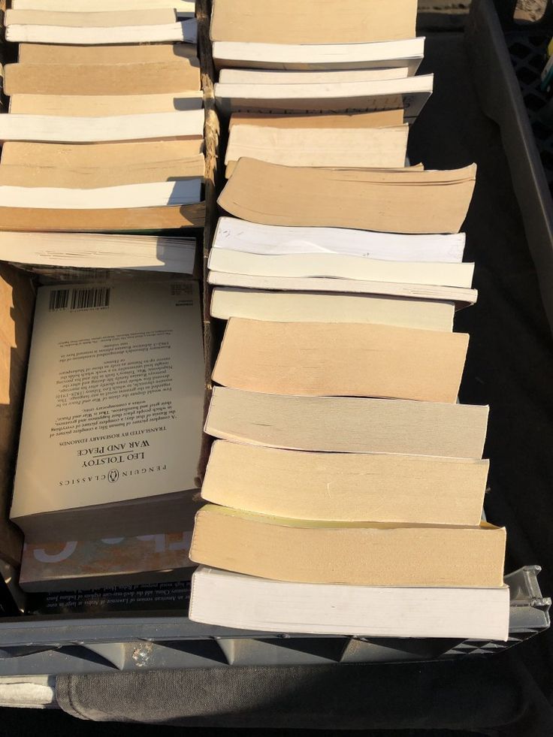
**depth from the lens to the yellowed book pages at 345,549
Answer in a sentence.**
Looking through the camera, the yellowed book pages at 345,549 is about 30.4 centimetres away.

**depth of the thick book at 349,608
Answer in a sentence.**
Looking through the camera, the thick book at 349,608 is about 29.9 centimetres away.

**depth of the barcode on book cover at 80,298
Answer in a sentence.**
Looking through the camera, the barcode on book cover at 80,298 is about 46.7 centimetres away.

